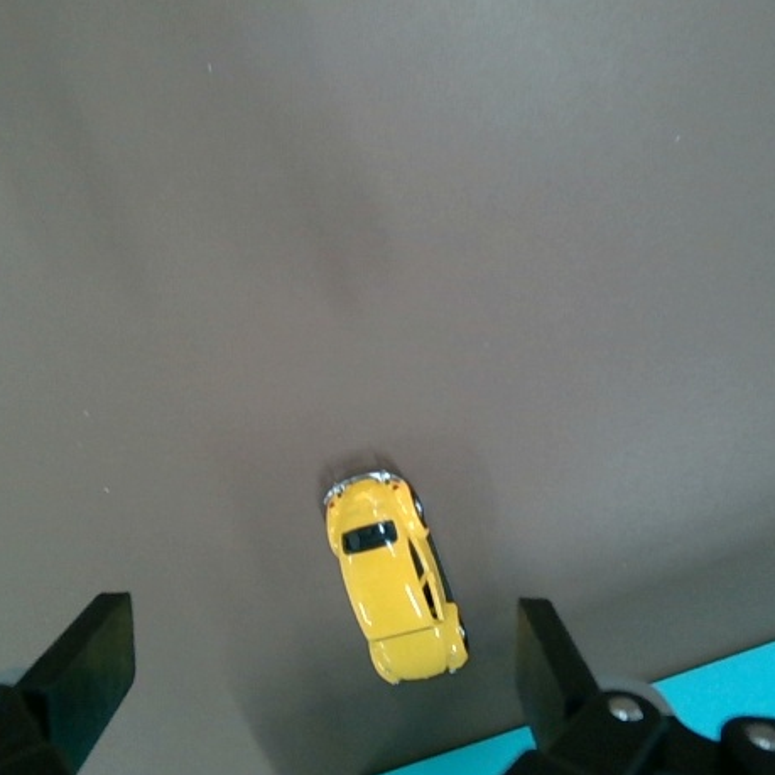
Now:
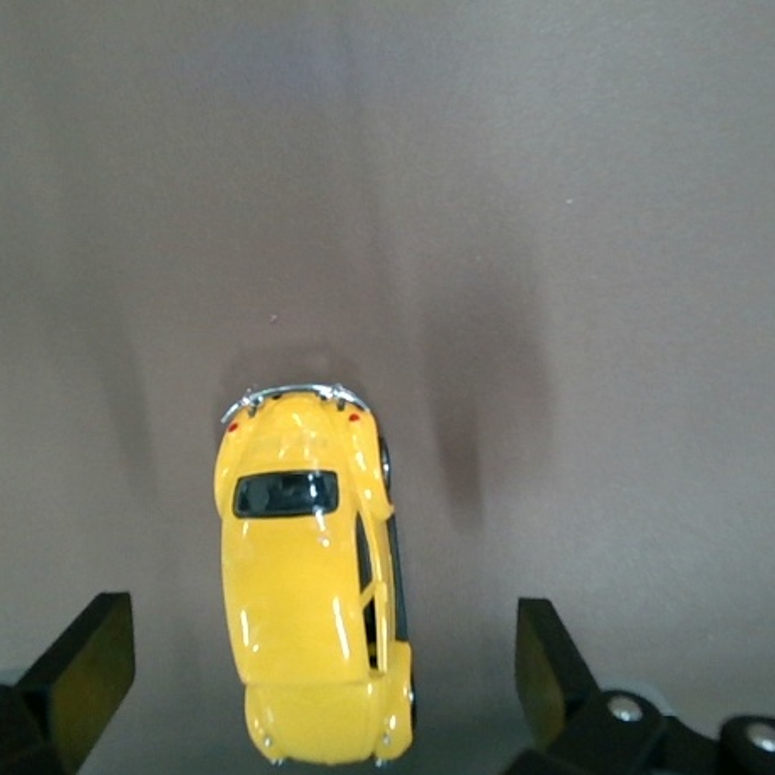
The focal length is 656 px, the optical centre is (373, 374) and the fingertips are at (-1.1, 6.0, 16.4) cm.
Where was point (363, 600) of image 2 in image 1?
[421, 583]
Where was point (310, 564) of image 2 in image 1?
[389, 571]
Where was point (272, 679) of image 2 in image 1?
[382, 635]
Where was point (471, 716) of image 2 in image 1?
[500, 636]
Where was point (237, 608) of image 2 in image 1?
[357, 602]
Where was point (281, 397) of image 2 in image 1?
[353, 483]
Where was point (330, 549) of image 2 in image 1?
[397, 561]
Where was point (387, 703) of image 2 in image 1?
[448, 637]
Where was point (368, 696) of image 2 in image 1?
[437, 635]
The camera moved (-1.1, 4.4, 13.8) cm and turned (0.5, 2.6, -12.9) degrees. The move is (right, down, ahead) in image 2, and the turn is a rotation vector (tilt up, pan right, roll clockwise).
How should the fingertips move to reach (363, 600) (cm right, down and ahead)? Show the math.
In image 1: (421, 583)
Lens distortion: small, but there's too little parallax to triangulate reliably
Estimated depth ≈ 16.1 cm
Right of the camera = (x − centre x) × depth ÷ focal length = (363 − 373) × 16.1 ÷ 656 = -0.2 cm
Down from the camera = (y − centre y) × depth ÷ focal length = (600 − 374) × 16.1 ÷ 656 = 5.5 cm
Offset = (right, down, depth) − fingertips = (-0.2, 5.5, 16.1) − (-1.1, 6.0, 16.4) = (0.9, -0.5, -0.3) cm
Between the fingers? yes
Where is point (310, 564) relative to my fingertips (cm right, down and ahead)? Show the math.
In image 1: (389, 571)
Lens distortion: small
With the camera's turn undone = (389, 571) rotated by (-0.5, -2.6, 12.9) degrees = (314, 573)
Parallax in y = 573 − 564 = 9 px, too small to triangulate
Estimated depth ≈ 15.6 cm
Right of the camera = (x − centre x) × depth ÷ focal length = (310 − 373) × 15.6 ÷ 656 = -1.5 cm
Down from the camera = (y − centre y) × depth ÷ focal length = (564 − 374) × 15.6 ÷ 656 = 4.5 cm
Offset = (right, down, depth) − fingertips = (-1.5, 4.5, 15.6) − (-1.1, 6.0, 16.4) = (-0.4, -1.5, -0.8) cm
Between the fingers? maybe
